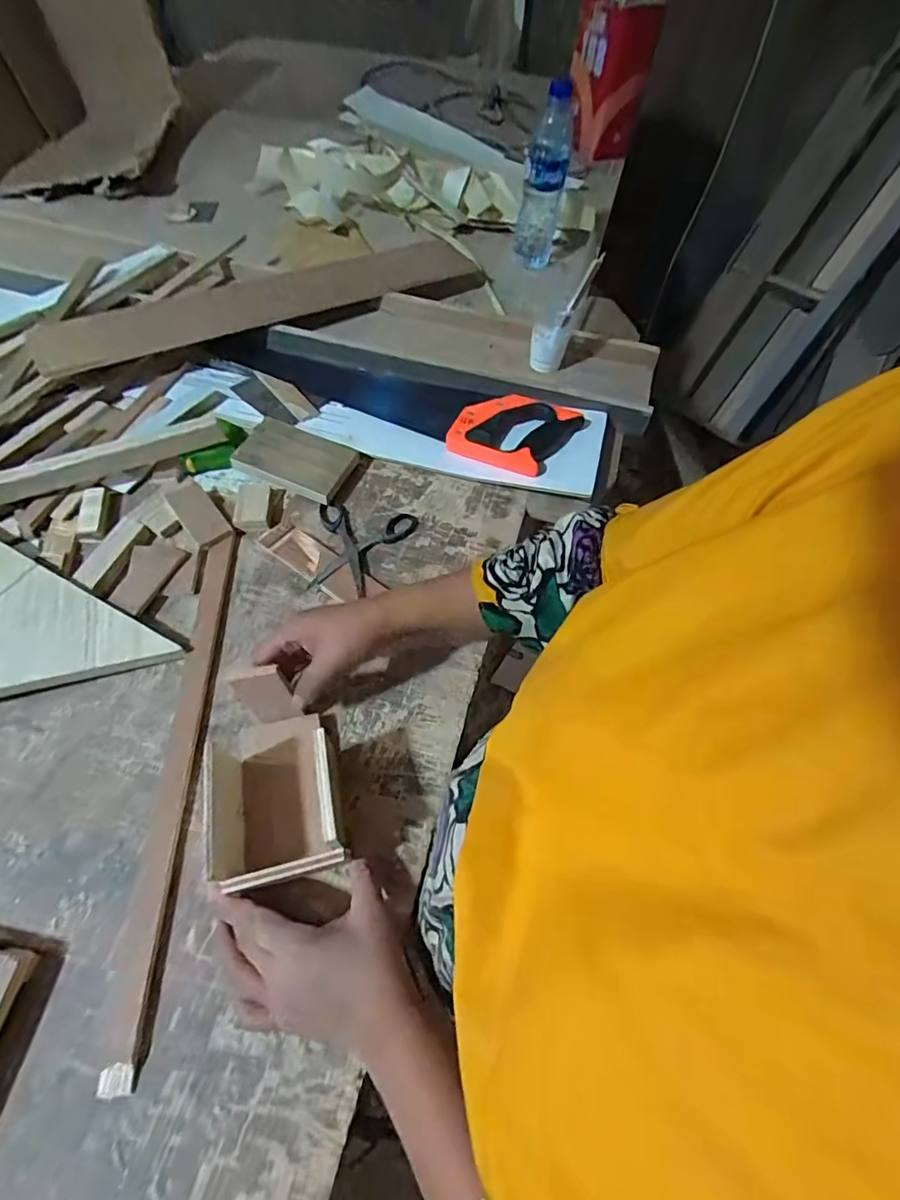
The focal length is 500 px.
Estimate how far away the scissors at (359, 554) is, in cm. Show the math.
Edges: (318, 513), (418, 526)
Physical size across the line of sight ≈ 11.2 cm
Apparent size = √((418 − 318)² + (526 − 513)²) = 101 px
Distance = focal length × physical size / apparent size = 500 × 11.2 / 101 = 55.4 cm
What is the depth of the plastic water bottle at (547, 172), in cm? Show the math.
Edges: (565, 76), (527, 267)
Physical size across the line of sight ≈ 31.9 cm
Apparent size = √((565 − 527)² + (267 − 76)²) = 195 px
Distance = focal length × physical size / apparent size = 500 × 31.9 / 195 = 81.8 cm
